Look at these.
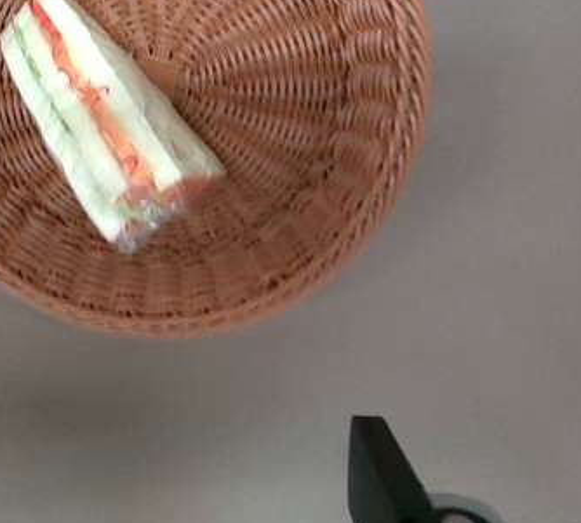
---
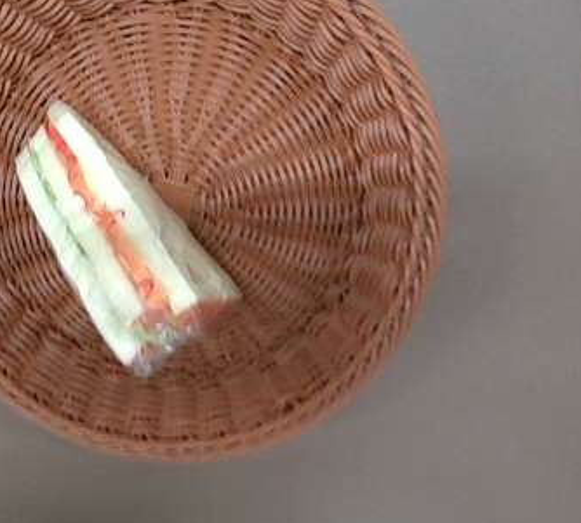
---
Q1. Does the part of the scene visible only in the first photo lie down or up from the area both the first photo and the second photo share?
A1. down

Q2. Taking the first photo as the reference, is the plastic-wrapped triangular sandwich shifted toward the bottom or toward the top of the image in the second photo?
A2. toward the bottom

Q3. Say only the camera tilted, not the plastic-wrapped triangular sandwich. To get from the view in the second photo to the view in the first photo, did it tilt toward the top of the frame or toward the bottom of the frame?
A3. toward the bottom of the frame

